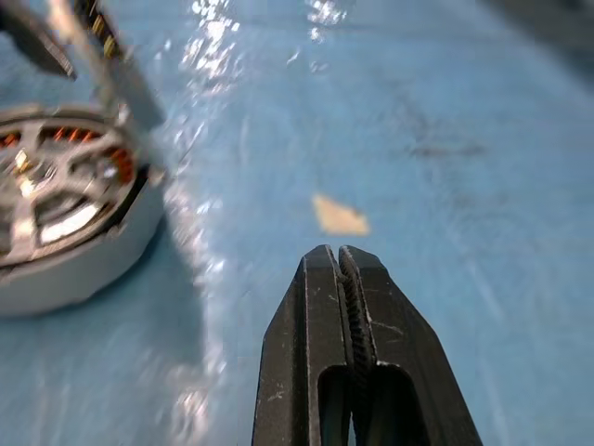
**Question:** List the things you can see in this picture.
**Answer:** There is a black gripper, a round metal device with copper coils, a small tan patch and a shiny blue surface.

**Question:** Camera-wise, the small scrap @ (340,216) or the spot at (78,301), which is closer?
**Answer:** The spot at (78,301)

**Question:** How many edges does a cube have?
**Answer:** A cube has 12 edges.

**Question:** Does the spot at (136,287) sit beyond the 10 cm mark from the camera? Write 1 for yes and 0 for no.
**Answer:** 1

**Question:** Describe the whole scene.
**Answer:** A dark gripper with its jaws closed points over a shiny blue surface. A round, silvery device with spokes and copper-coloured coils sits on the left, and a small tan patch lies ahead of the gripper. The background is blurry.

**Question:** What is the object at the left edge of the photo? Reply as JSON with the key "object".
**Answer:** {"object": "round silver motor with copper windings"}

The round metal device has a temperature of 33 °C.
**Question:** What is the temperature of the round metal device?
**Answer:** 33 °C

